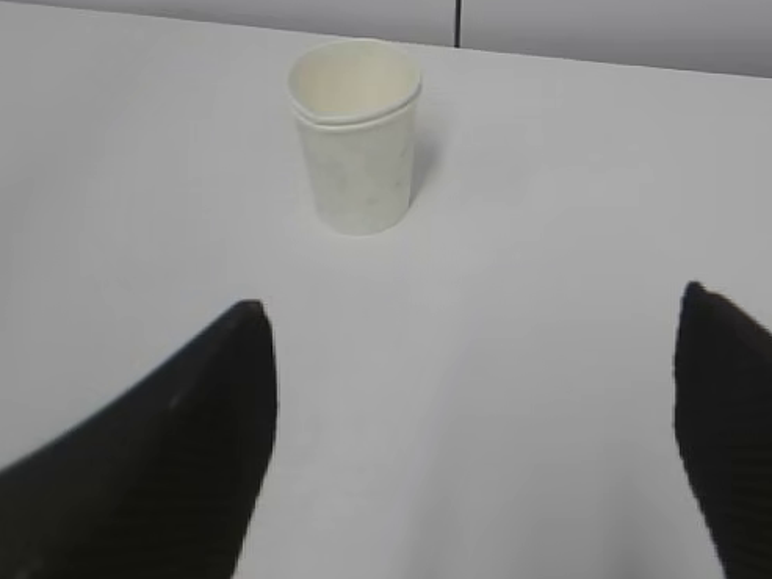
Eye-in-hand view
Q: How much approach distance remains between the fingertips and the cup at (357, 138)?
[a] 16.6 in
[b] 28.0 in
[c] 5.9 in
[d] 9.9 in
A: [d]
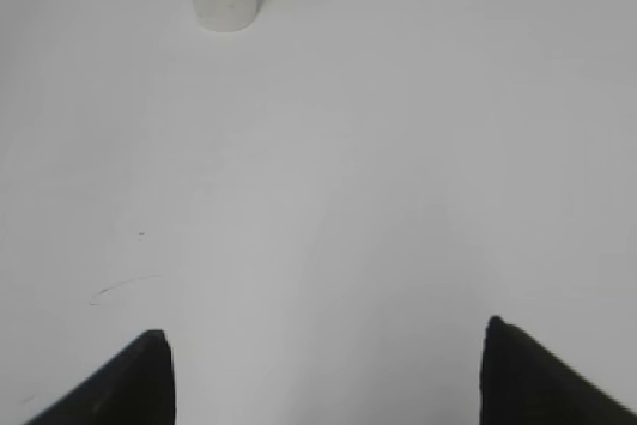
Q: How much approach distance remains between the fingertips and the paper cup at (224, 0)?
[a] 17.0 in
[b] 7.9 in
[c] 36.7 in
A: [a]
